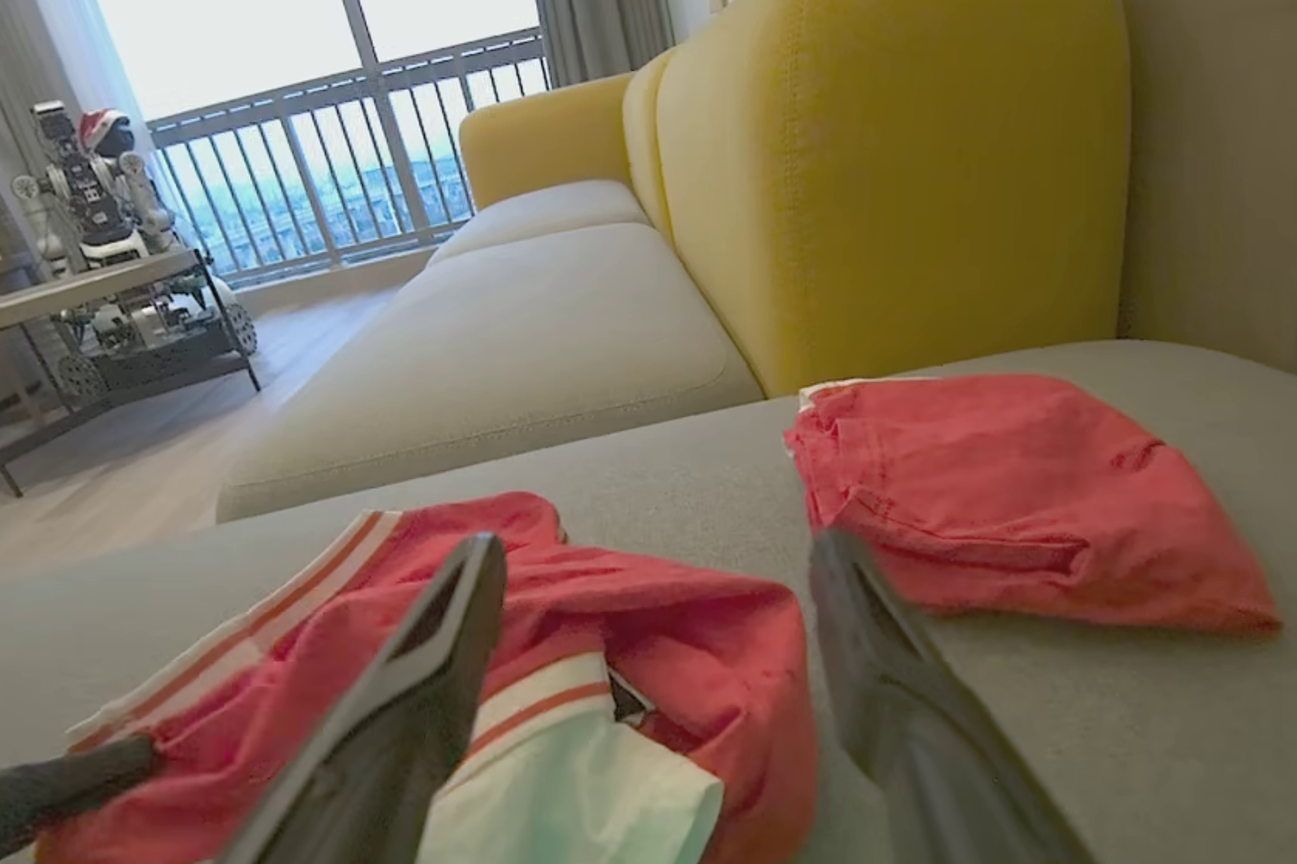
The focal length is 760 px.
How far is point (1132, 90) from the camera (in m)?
0.592
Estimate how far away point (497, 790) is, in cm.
18.8
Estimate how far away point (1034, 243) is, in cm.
62.5
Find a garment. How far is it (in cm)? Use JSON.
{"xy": [688, 629], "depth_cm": 24.3}
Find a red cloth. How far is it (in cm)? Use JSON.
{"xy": [1033, 509], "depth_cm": 28.6}
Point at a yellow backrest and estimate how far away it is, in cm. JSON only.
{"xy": [895, 104], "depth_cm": 57.9}
